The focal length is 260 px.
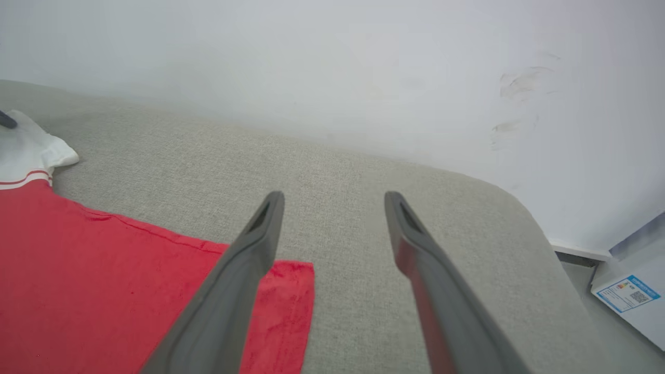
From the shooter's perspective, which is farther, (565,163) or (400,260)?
(565,163)

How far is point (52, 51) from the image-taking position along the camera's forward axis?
1.897 feet

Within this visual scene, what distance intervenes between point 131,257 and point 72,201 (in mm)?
100

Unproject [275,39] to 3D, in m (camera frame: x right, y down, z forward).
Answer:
(-0.106, -0.279, 0.483)

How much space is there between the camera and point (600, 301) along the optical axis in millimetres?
701

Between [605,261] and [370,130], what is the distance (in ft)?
2.694

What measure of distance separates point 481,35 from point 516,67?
91 mm

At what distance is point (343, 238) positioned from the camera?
0.262 meters

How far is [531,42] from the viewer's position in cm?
41.5

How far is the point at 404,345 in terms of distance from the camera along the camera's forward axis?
19.9 centimetres

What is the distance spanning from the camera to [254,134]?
0.394 meters

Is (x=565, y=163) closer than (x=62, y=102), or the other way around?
(x=62, y=102)

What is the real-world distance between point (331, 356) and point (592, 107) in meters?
0.637

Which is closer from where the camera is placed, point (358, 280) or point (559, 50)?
point (358, 280)

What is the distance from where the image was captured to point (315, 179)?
0.325 meters

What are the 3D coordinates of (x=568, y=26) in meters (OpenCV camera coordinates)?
(0.388, -0.257, 0.390)

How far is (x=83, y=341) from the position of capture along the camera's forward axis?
0.161 metres
